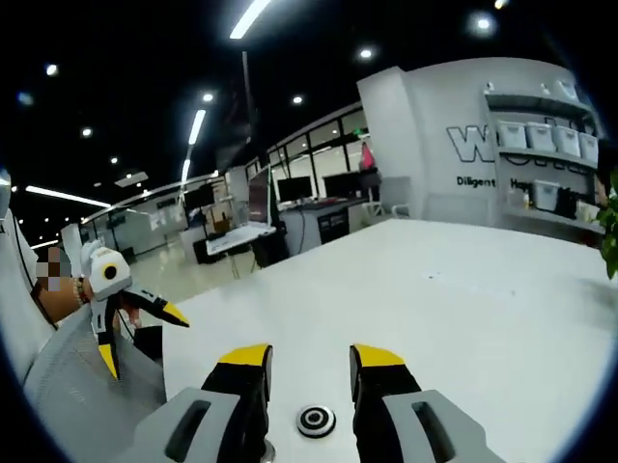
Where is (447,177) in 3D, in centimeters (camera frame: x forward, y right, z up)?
(187.3, 156.6, 78.4)

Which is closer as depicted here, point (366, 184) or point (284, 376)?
point (284, 376)

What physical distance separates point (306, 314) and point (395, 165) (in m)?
2.298

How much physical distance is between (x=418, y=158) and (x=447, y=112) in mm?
739

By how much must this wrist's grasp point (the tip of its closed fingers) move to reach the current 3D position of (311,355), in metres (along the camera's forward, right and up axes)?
(0.158, -0.004, -0.107)

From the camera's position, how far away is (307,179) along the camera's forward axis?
294.9cm

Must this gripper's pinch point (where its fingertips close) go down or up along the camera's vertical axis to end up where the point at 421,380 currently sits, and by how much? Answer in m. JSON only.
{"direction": "down", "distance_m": 0.110}

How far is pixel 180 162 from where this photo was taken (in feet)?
12.678

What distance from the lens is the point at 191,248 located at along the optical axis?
341.6cm

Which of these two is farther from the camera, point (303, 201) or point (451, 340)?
point (303, 201)

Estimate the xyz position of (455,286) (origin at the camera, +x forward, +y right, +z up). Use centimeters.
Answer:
(36.4, 31.9, -9.1)

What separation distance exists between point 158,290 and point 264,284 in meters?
2.903

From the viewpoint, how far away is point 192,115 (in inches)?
92.68

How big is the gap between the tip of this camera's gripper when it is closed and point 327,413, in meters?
0.125

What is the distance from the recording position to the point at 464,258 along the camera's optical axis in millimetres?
472

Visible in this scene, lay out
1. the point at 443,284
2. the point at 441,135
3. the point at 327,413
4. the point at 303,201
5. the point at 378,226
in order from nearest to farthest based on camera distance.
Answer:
the point at 327,413, the point at 443,284, the point at 378,226, the point at 441,135, the point at 303,201

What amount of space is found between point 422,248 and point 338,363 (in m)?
0.509

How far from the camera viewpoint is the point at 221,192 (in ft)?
15.107

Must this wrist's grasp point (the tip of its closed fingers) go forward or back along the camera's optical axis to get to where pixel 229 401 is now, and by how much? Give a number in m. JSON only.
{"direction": "back", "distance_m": 0.076}

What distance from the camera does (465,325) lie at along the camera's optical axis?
0.251m

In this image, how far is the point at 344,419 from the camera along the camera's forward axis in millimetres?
167

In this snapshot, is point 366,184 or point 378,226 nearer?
point 378,226

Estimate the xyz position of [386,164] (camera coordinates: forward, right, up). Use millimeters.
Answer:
(2231, 919, 996)

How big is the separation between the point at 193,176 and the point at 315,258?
17.764 feet

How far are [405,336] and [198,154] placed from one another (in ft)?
16.793

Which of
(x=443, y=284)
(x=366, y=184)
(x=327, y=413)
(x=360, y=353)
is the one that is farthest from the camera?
(x=366, y=184)

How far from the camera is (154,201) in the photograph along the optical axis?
415.9 cm
